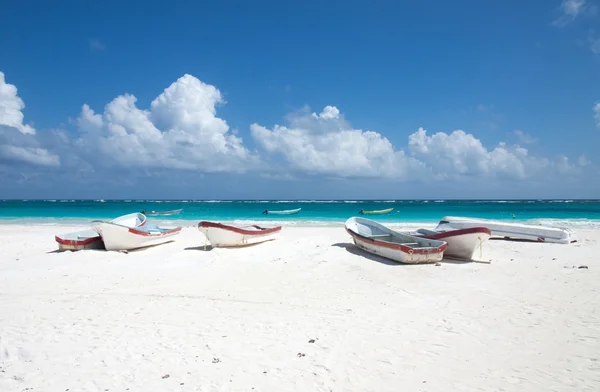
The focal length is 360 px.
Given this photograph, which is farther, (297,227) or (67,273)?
(297,227)

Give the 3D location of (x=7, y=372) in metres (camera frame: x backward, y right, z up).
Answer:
(-4.42, -3.61, -2.18)

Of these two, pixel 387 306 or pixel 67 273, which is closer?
pixel 387 306

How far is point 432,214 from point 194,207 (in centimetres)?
4821

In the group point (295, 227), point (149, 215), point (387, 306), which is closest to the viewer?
point (387, 306)

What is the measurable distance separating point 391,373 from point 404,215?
4594cm

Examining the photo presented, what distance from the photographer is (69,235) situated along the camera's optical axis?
1514 centimetres

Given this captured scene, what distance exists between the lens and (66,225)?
29219 mm

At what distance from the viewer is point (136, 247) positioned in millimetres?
14789

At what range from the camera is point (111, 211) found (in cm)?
5722

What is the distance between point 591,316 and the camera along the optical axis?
6625 millimetres

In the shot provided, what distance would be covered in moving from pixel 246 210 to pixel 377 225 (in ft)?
156

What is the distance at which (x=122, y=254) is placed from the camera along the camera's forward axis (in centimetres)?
1389

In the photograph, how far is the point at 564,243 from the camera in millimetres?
16875

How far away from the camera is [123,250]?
1441 cm

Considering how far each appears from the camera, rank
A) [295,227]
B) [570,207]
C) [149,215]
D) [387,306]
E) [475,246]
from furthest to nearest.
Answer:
1. [570,207]
2. [149,215]
3. [295,227]
4. [475,246]
5. [387,306]

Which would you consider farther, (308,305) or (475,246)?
(475,246)

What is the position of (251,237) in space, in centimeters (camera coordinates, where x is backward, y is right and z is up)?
(-1537, -208, -178)

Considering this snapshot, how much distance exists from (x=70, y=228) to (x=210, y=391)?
2698cm

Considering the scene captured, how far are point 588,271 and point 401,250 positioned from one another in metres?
5.32

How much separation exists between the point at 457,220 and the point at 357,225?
6.04 m

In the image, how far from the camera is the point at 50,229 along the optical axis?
2528cm

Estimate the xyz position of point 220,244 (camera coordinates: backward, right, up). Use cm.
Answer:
(-1476, -328, -200)
